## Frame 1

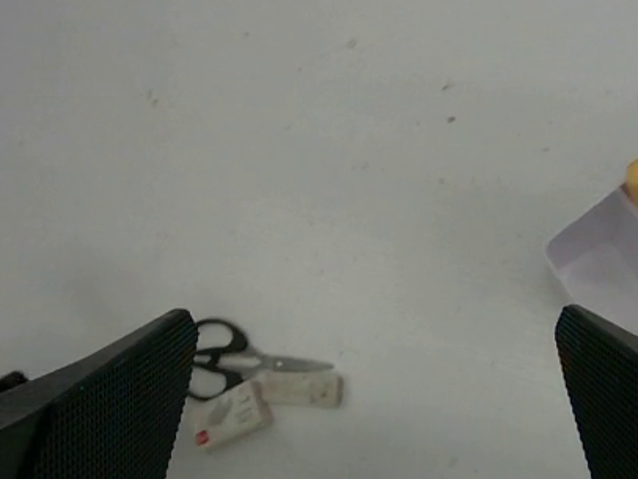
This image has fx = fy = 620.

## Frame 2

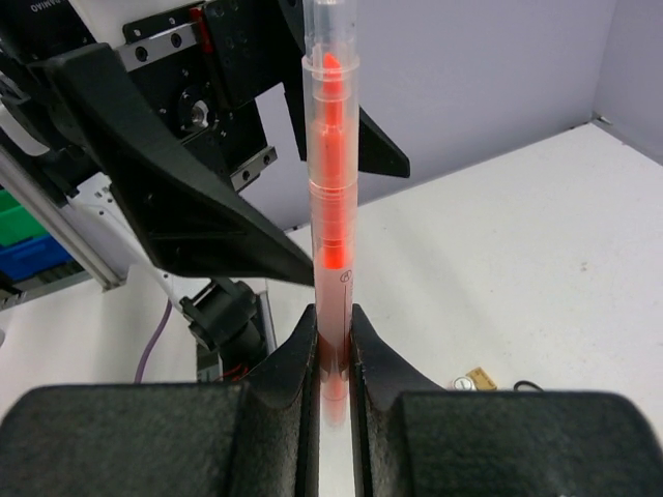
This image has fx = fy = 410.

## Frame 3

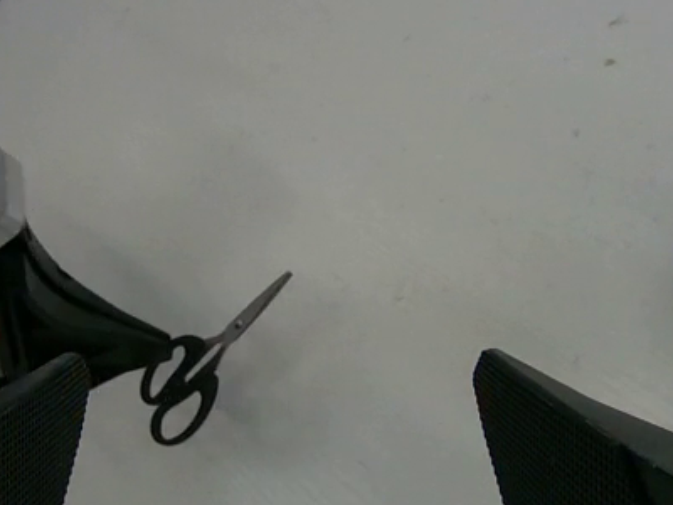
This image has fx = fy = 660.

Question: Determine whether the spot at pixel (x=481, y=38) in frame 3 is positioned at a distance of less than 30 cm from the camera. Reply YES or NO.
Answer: NO

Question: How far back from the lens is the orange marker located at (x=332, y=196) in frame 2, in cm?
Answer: Close to 8.1 cm.

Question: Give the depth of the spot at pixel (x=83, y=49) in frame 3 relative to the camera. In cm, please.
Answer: The camera is 58.0 cm from the spot at pixel (x=83, y=49) in frame 3.

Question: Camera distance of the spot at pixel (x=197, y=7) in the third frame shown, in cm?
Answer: About 54.1 cm from the camera.

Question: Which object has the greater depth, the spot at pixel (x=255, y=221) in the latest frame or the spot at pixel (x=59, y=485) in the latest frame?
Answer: The spot at pixel (x=255, y=221) in the latest frame is deeper.

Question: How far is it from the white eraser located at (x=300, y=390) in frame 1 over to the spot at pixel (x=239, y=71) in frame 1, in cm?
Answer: It's about 26.6 cm.

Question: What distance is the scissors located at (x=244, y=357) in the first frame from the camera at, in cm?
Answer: About 44.9 cm.

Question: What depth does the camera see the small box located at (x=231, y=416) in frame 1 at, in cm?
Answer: It's 42.5 cm away.

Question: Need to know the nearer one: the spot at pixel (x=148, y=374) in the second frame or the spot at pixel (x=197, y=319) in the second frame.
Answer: Going with the spot at pixel (x=197, y=319) in the second frame.

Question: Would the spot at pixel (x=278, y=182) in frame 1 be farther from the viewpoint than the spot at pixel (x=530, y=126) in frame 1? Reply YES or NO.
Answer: YES

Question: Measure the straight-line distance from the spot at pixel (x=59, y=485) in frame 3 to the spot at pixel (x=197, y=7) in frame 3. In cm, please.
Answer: Somewhere around 48.7 cm.

